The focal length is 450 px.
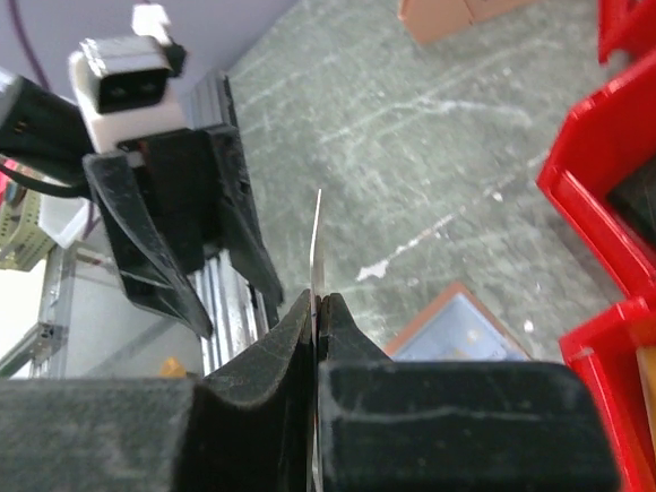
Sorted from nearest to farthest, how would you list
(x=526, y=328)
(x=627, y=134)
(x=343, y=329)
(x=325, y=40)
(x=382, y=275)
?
(x=343, y=329) < (x=627, y=134) < (x=526, y=328) < (x=382, y=275) < (x=325, y=40)

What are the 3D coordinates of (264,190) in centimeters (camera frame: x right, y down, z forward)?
(-8.3, -7.2, 58.2)

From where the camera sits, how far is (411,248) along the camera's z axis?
16.03 inches

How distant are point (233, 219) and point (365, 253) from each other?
0.173 metres

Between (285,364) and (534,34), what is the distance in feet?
1.427

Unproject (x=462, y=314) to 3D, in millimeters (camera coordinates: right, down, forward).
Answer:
(103, 53, 338)

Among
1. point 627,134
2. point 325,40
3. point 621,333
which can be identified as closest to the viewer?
point 621,333

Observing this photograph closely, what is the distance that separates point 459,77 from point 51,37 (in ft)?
2.095

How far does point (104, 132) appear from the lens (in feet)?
0.900

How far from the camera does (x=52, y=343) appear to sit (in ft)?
2.750

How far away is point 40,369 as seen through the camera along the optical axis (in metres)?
0.832

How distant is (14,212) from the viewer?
102.8cm

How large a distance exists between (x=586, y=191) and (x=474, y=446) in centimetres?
30.1

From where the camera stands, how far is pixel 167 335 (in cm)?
61.8

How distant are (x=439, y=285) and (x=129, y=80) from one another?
273 millimetres

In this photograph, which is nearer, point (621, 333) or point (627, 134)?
point (621, 333)

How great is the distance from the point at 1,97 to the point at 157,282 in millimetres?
180

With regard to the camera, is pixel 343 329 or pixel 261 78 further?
pixel 261 78

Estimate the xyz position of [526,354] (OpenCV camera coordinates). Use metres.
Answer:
(0.141, 0.077, 0.312)

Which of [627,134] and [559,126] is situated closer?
[627,134]

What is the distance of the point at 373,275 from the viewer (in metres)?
0.423

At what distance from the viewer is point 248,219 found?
29.8 centimetres

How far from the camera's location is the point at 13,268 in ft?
3.401
